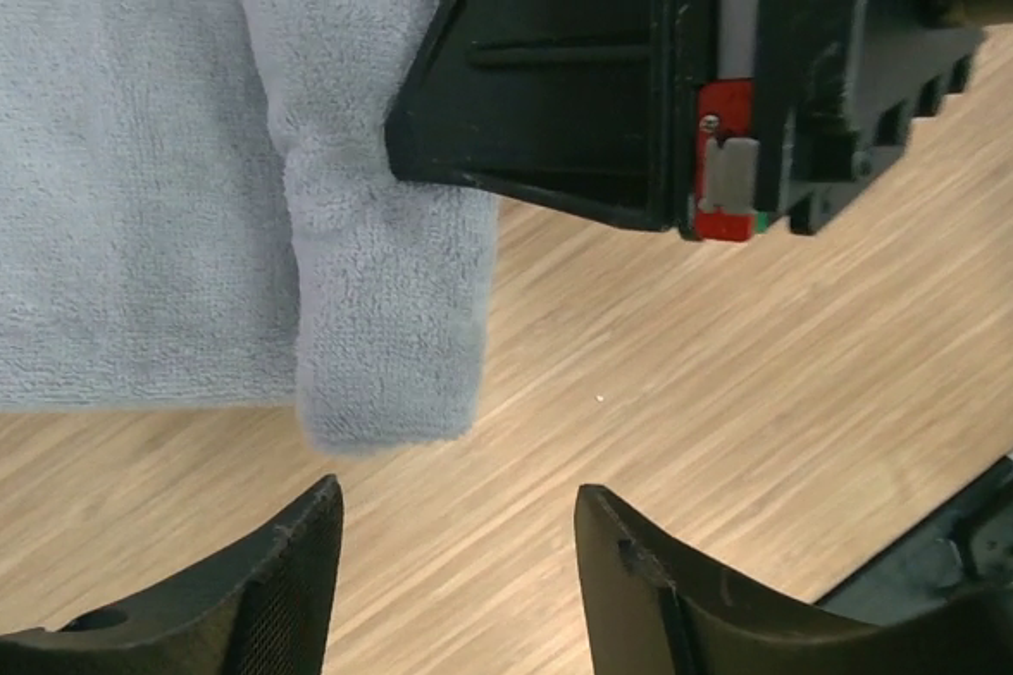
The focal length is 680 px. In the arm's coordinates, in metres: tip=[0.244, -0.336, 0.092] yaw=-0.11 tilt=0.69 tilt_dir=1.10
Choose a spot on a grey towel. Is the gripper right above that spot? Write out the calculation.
Grey towel: pixel (121, 145)
Where the gripper would land: (400, 419)
Offset right in the picture ≈ -0.073 m
Offset up in the picture ≈ 0.080 m
Picture right, in the arm's axes = (cos(yaw), sin(yaw)) = (cos(-0.11), sin(-0.11)) = (0.994, -0.110)
Picture up, in the arm's axes = (-sin(yaw), cos(yaw)) = (0.110, 0.994)
Move = offset right × picture right + offset up × picture up = -0.073 × (0.994, -0.110) + 0.080 × (0.110, 0.994) = (-0.064, 0.088) m
Target = tip + move = (0.244, -0.336) + (-0.064, 0.088) = (0.180, -0.248) m
Length of the move = √((-0.064)² + 0.088²) = 0.109 m
Lined up (within 0.02 m)? 0.109 ≥ 0.02, so no
